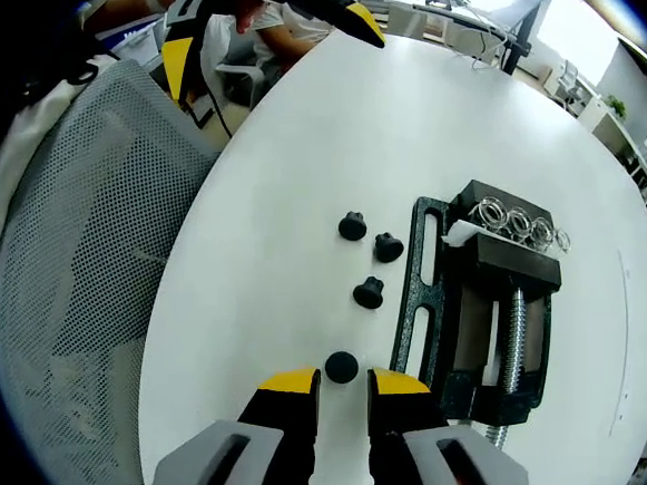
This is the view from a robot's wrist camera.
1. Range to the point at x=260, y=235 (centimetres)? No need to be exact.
17 cm
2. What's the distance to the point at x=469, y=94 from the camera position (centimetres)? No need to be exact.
26 cm
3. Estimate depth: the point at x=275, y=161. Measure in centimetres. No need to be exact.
20 cm
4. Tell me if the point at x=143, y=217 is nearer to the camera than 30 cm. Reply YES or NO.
YES
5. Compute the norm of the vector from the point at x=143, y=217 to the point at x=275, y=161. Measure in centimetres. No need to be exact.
14 cm
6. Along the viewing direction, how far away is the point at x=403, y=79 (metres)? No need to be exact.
0.26 m
